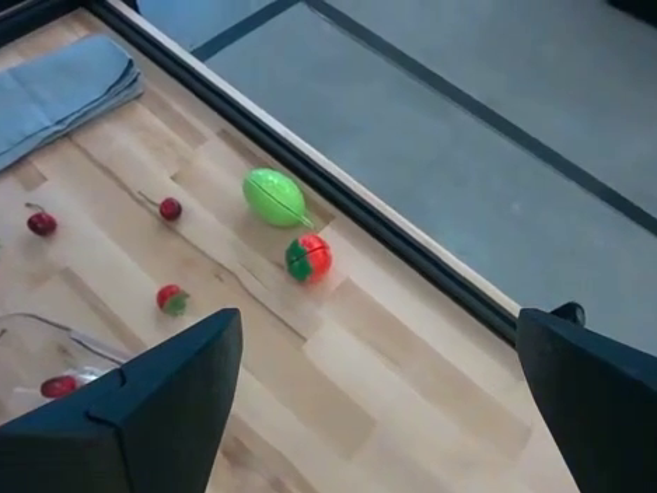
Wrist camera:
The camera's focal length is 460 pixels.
How far from the tips of my gripper is the green fruit @ (273, 196) in millimetres? Answer in JSON.
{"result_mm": 356}

What is the depth gap between the gripper fingertips and the small tomato @ (307, 258), along the approach direction only in millimetres? Answer in JSON.
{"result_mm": 296}

Should the TCP slide left or right to align with the small tomato @ (307, 258)? Answer in JSON.
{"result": "left"}

